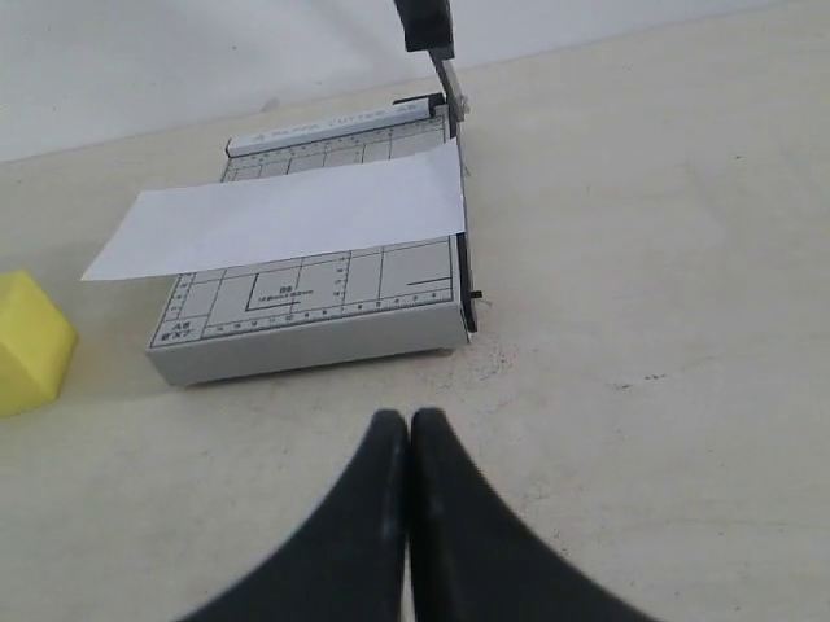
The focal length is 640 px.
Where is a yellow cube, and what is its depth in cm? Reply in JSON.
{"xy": [39, 337], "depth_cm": 40.1}
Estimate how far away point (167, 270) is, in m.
0.408
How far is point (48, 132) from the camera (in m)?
0.678
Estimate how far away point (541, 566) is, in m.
0.070
